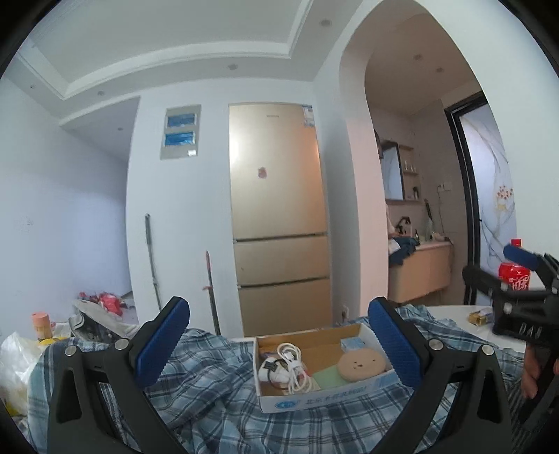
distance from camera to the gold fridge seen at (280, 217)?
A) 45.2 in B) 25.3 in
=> A
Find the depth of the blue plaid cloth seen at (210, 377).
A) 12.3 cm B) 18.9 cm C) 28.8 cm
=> C
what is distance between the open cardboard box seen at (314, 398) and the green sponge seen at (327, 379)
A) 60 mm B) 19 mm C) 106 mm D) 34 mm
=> A
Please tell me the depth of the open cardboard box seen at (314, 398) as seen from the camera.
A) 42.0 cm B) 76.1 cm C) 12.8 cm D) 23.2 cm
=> D
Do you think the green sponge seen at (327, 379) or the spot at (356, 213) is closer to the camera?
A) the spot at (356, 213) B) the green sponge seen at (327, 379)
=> B
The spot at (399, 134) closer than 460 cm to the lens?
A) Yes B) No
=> A
